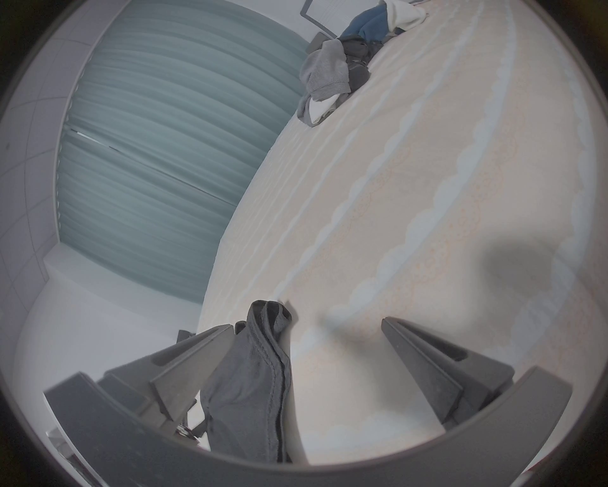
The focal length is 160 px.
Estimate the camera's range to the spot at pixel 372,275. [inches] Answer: About 3.9 inches.
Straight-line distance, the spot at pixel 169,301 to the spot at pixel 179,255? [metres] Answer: Around 0.791 metres.
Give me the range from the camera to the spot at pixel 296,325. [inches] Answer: About 5.5 inches from the camera.
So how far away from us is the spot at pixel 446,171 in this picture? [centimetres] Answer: Somewhere near 7.8 centimetres.
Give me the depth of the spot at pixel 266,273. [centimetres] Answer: It's 24.1 centimetres away.
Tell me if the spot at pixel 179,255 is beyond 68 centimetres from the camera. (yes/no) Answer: Yes
